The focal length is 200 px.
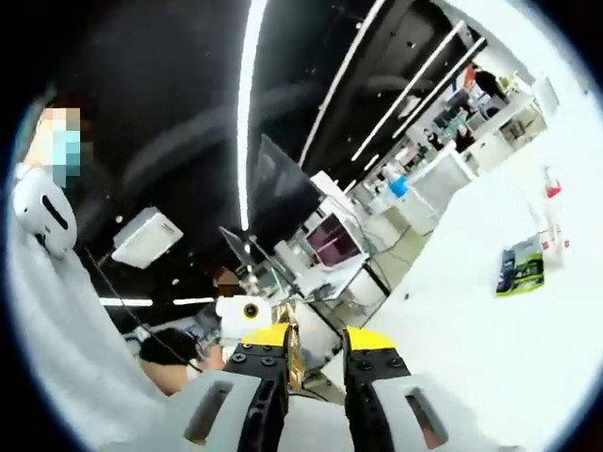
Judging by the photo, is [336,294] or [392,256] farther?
[392,256]

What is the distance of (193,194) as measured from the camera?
8.006 feet

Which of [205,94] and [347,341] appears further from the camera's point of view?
[205,94]

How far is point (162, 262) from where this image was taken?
2883 mm

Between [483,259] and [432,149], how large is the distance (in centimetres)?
526.3

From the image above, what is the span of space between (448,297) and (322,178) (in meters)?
4.903

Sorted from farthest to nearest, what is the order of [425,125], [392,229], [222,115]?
[425,125], [392,229], [222,115]

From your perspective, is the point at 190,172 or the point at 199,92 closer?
the point at 199,92

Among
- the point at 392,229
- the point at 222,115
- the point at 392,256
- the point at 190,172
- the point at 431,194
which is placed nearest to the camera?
the point at 431,194

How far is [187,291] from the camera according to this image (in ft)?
13.927

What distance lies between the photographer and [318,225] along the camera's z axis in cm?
95.3

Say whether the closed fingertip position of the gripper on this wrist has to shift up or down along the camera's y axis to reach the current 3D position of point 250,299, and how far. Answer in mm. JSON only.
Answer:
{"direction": "down", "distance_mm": 34}

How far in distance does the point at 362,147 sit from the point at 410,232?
9.201ft

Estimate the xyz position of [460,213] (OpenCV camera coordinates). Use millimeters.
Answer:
(638, -97, 696)

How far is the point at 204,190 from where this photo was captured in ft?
8.417

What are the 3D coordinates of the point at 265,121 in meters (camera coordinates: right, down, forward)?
(-0.670, -1.571, 2.376)

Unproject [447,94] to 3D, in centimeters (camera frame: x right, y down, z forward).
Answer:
(357.2, -378.5, 341.5)

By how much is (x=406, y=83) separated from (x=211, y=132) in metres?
4.337

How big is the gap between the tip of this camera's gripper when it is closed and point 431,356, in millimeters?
313

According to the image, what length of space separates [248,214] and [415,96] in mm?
5422

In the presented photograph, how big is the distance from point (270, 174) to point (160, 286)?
4171 millimetres

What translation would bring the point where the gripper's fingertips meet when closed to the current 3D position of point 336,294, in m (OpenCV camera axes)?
(0.073, 0.160, 0.580)

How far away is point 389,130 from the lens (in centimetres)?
481.9

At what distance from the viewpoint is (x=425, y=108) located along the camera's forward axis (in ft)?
13.713

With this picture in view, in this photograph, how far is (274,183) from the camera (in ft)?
2.838

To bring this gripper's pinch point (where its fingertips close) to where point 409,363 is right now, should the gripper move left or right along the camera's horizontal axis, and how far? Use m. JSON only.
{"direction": "right", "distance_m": 0.180}

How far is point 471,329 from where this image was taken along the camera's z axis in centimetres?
25.0
